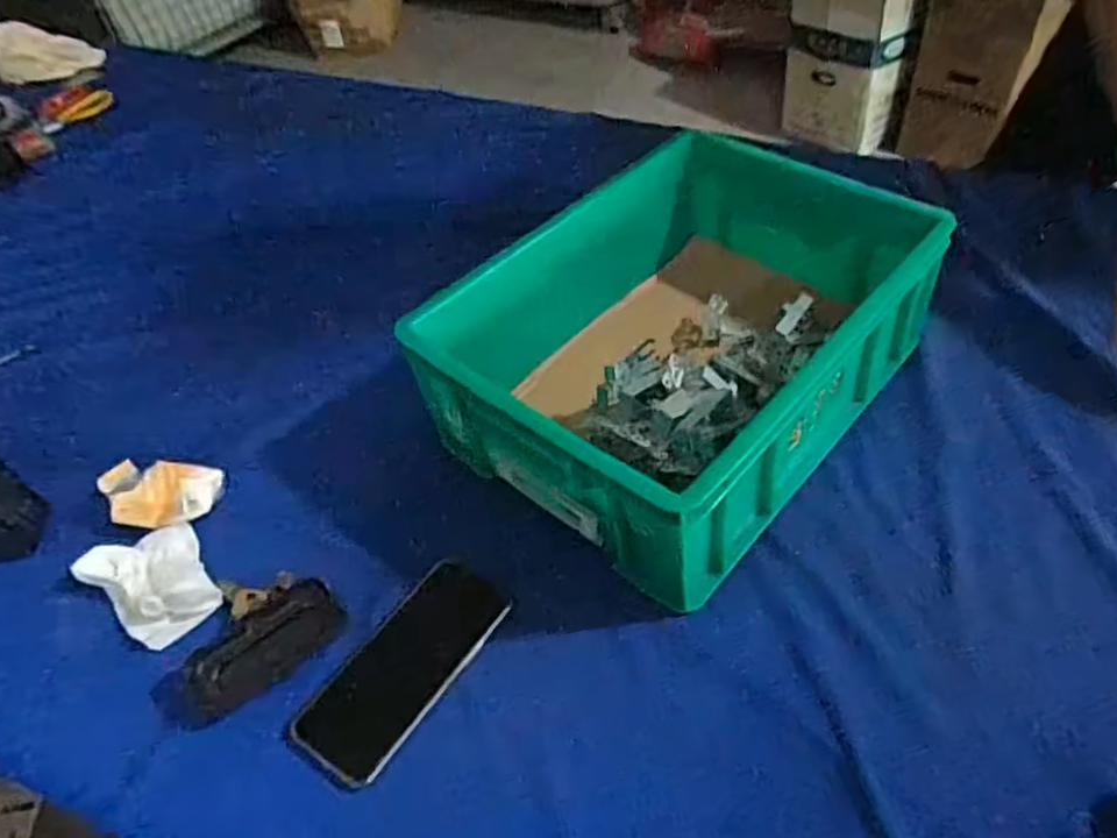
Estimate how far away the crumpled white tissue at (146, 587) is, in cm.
60.3
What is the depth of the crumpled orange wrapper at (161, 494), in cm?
65.3
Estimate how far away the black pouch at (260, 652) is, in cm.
55.8
